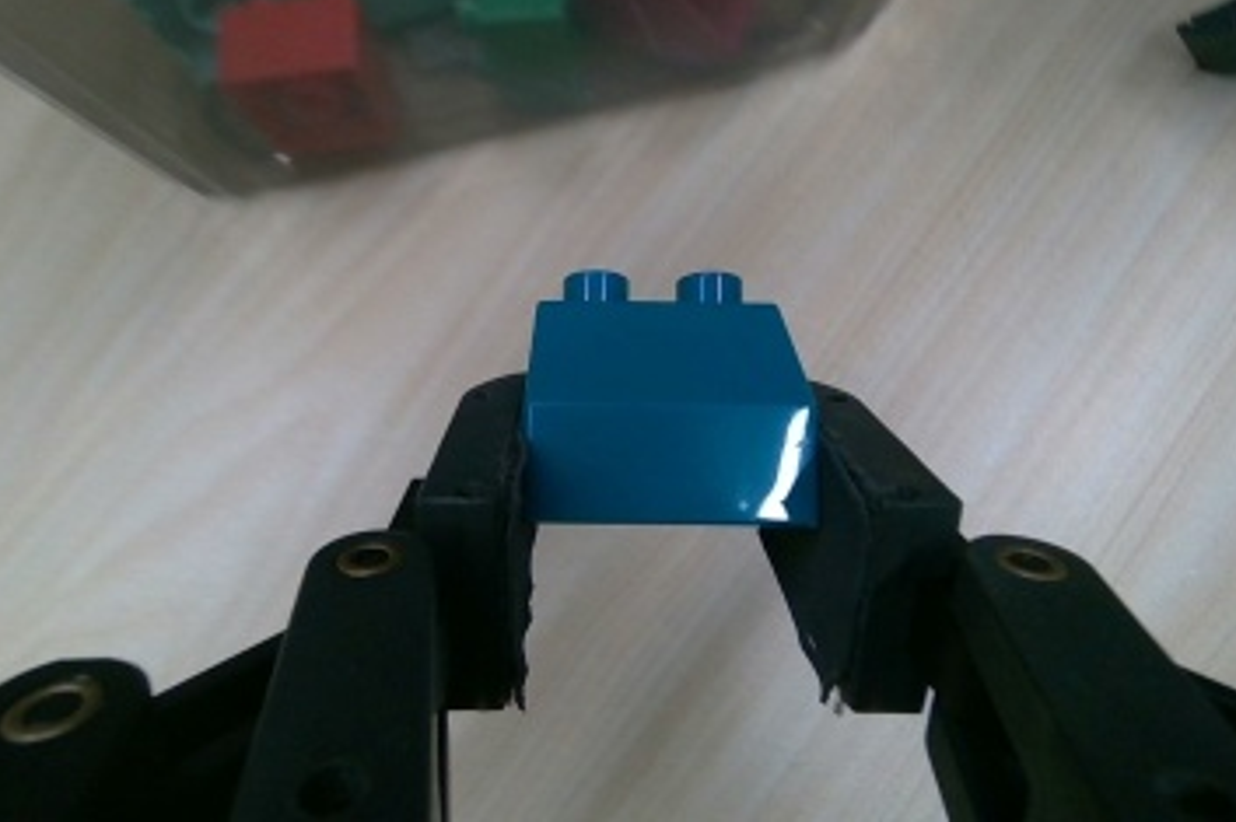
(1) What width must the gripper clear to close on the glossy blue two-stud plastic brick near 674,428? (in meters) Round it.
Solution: 0.03 meters.
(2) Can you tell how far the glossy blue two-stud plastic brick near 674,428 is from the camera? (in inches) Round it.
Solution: 3 inches.
